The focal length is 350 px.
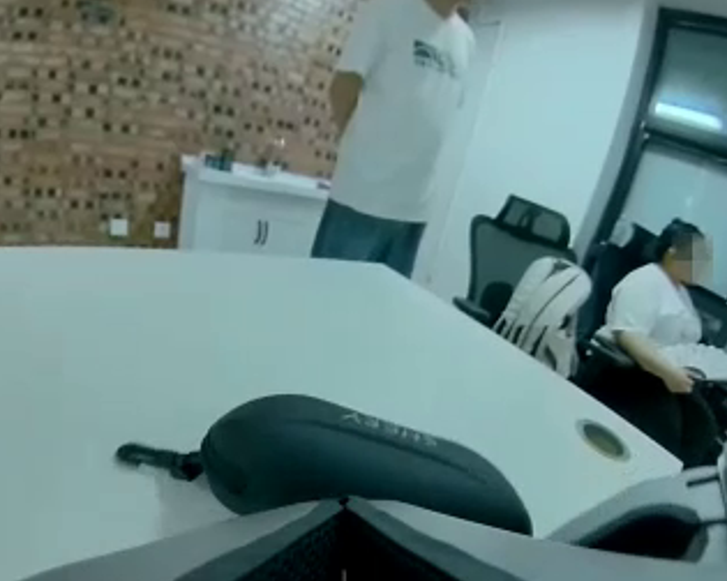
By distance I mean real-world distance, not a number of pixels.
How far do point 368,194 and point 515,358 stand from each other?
754 mm

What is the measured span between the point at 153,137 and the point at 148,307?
5.761 ft

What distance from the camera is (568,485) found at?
0.771 ft

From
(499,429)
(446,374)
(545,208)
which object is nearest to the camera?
(499,429)

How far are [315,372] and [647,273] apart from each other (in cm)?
155.5

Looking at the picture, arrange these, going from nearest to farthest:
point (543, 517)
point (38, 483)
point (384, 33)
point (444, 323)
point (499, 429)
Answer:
point (38, 483) < point (543, 517) < point (499, 429) < point (444, 323) < point (384, 33)

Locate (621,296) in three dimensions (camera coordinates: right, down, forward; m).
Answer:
(1.047, 0.002, 1.264)

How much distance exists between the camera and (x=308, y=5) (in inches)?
68.74

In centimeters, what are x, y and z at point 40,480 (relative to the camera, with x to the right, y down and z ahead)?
(-16.6, 9.5, 12.1)

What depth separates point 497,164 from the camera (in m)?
2.240

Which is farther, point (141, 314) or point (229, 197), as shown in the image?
point (229, 197)

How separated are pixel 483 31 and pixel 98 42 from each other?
2.456m

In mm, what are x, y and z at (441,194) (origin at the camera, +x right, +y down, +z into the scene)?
(588, -721, 2593)

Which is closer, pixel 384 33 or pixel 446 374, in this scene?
pixel 446 374

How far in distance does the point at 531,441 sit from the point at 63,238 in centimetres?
215.7

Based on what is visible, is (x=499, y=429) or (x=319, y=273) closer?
(x=499, y=429)

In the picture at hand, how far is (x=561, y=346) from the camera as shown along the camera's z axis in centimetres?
99.9

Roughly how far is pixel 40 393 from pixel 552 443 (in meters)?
0.412

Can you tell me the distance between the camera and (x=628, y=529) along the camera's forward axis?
0.393ft

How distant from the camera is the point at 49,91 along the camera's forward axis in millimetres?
1192

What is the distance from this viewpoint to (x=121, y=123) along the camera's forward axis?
146.8 cm

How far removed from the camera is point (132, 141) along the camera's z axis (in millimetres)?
1540

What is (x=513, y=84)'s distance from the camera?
2126mm
